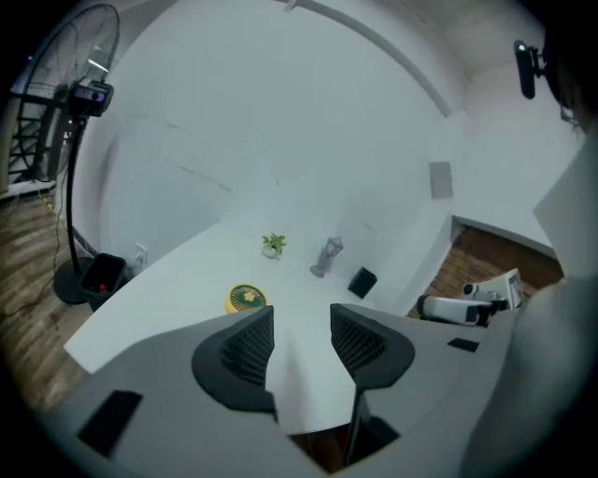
> Estimate the distance from the camera to the spot at (274, 192).
roughly 55.7cm
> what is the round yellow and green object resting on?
the white table
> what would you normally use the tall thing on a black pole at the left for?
it's used to blow air around and cool the room.
> Compute the depth of the spot at (369, 240) in camera coordinates.
roughly 69.6cm
> Are the camera and the fan at pixel (247, 297) less than 10cm apart?
no
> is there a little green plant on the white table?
yes, there is
> Depth of the spot at (430, 205) from the viewer?
roughly 68.4cm
